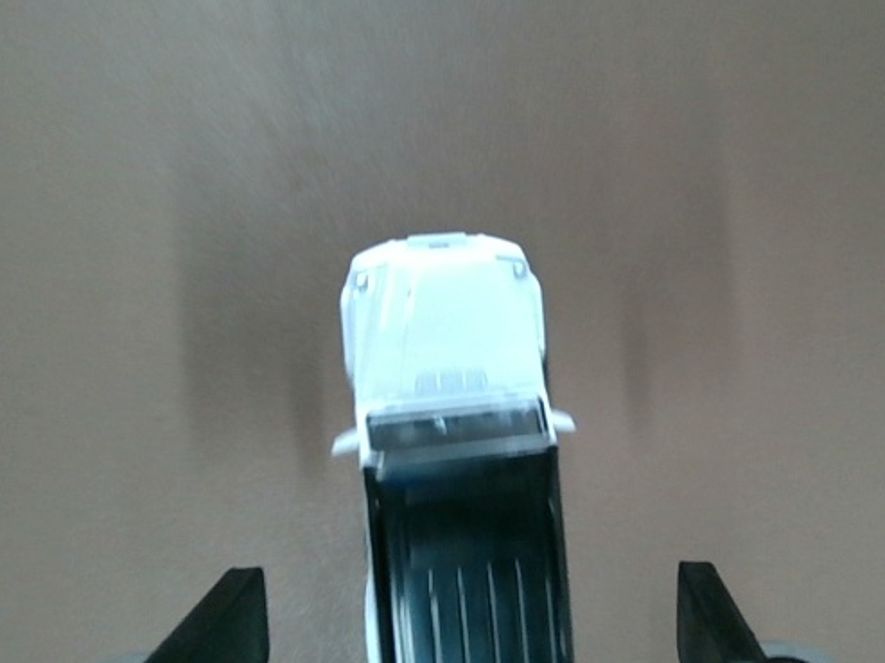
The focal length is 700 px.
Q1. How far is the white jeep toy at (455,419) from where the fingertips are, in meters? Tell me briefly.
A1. Looks like 0.049 m.

